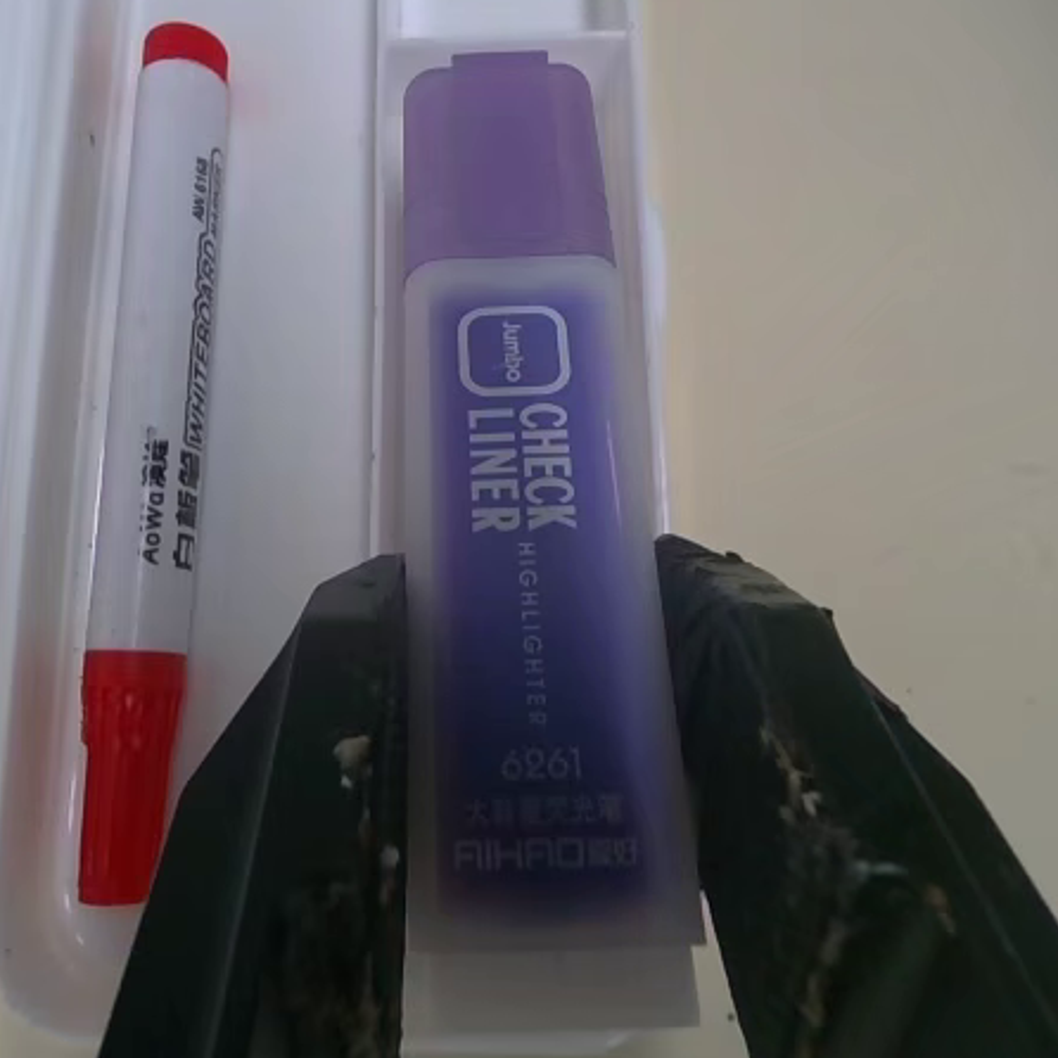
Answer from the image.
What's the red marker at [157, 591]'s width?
Around 14 mm
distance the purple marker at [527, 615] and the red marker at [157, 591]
Around 72 mm
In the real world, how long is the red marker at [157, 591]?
Around 133 mm
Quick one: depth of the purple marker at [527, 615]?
Around 83 mm
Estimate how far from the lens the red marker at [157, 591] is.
Around 135 mm
